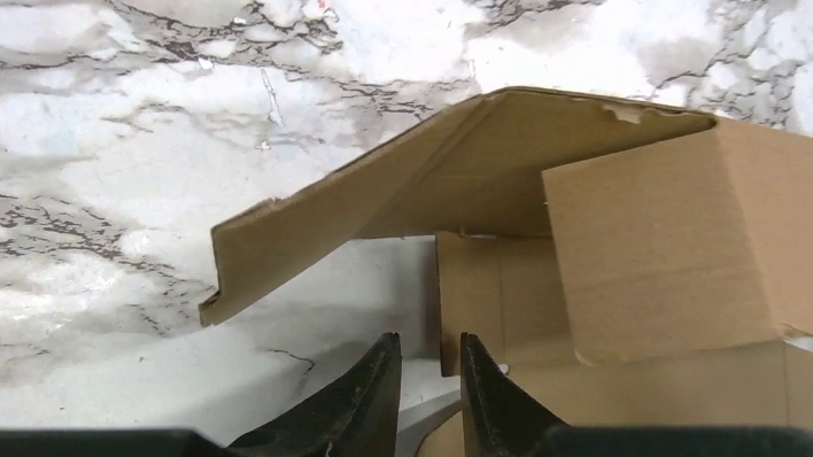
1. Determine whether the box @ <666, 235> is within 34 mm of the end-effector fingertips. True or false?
False
